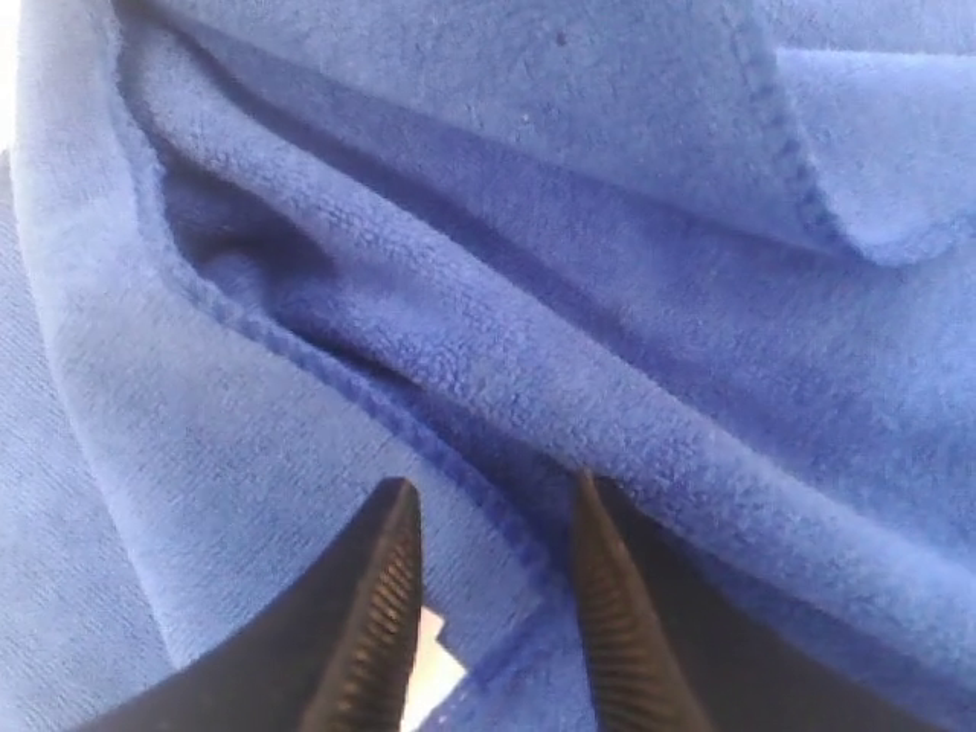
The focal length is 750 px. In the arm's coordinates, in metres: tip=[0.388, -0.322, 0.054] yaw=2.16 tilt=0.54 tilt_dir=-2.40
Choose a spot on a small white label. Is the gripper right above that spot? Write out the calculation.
Small white label: pixel (430, 671)
Where the gripper would land: (496, 531)
Error right in the image ≈ -0.011 m
Error up in the image ≈ -0.022 m
Image right, in the arm's axes = (cos(yaw), sin(yaw)) = (cos(2.16), sin(2.16)) = (-0.556, 0.831)
Image up, in the arm's axes = (-sin(yaw), cos(yaw)) = (-0.831, -0.556)
Move = error right × image right + error up × image up = -0.011 × (-0.556, 0.831) + (-0.022) × (-0.831, -0.556) = (0.024, 0.003) m
New position = tip + move = (0.388, -0.322) + (0.024, 0.003) = (0.412, -0.319) m
Distance to move = √(0.024² + 0.003²) = 0.024 m
Lined up (within 0.02 m)? 0.024 ≥ 0.02, so no
